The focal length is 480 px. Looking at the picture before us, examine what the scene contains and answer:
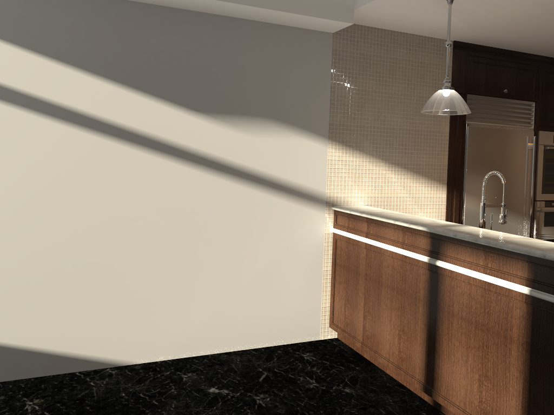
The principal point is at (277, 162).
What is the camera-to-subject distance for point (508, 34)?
4.05 metres

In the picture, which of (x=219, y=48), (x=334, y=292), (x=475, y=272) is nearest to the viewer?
(x=475, y=272)

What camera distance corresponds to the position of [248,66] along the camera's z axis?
3572 mm

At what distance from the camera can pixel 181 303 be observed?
342 centimetres

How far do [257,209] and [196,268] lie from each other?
2.02 feet

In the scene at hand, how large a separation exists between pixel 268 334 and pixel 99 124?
2.01 m

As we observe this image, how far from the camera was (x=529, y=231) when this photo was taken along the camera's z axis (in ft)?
15.6

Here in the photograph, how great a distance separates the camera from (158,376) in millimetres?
3131

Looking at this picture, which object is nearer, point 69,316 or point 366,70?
point 69,316

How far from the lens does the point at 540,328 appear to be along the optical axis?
2184 mm

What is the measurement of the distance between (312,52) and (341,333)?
7.29ft

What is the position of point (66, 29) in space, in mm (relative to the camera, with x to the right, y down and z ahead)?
(-1353, -854, 3076)

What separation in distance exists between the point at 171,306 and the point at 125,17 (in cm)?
203

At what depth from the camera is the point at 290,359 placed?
3.48 m

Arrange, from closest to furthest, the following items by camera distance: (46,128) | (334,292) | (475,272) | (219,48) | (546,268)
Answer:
(546,268) < (475,272) < (46,128) < (219,48) < (334,292)

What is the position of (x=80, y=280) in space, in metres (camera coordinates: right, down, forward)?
(-1.30, 0.78, 3.15)

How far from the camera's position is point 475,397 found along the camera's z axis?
2.52 meters

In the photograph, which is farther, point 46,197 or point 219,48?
point 219,48

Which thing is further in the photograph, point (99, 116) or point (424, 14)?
point (424, 14)

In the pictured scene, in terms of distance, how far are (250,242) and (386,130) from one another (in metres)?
1.51

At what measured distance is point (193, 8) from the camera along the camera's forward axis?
11.0 ft

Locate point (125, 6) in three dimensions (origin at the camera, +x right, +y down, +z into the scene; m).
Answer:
(-1.02, -1.05, 3.21)

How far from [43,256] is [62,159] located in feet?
2.08
